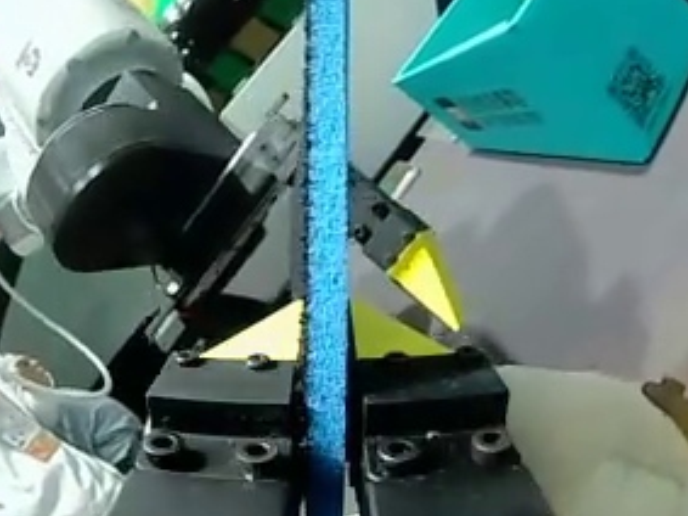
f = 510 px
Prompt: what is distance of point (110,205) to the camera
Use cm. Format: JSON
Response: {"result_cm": 17.6}

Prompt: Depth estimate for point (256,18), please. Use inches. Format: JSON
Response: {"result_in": 101.4}

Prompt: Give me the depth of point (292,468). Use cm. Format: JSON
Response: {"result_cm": 7.8}

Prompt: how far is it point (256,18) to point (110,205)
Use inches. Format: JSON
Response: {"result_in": 108.3}

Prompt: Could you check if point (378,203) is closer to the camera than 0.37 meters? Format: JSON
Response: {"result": true}

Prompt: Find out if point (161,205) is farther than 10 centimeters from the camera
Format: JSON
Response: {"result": true}

